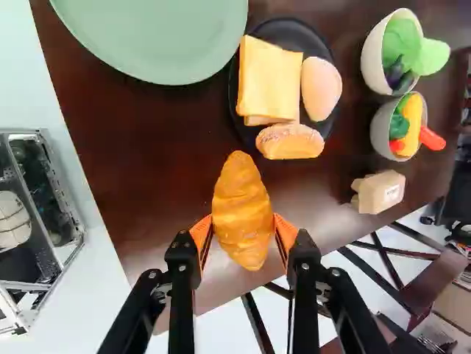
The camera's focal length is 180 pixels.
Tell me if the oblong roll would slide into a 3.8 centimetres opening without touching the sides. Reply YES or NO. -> NO
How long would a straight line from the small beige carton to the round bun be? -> 31.4 centimetres
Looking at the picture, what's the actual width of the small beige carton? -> 13.7 centimetres
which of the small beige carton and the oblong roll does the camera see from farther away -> the small beige carton
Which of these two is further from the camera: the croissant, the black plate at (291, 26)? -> the black plate
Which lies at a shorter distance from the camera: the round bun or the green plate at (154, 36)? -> the green plate
